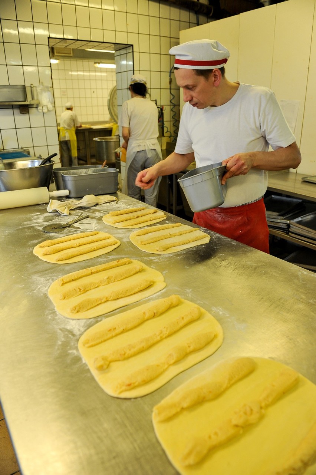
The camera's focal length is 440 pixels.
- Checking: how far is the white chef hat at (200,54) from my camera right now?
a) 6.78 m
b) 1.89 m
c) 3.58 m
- b)
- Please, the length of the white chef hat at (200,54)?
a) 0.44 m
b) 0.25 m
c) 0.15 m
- b)
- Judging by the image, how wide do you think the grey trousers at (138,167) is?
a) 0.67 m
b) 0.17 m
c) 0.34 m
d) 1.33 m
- c)
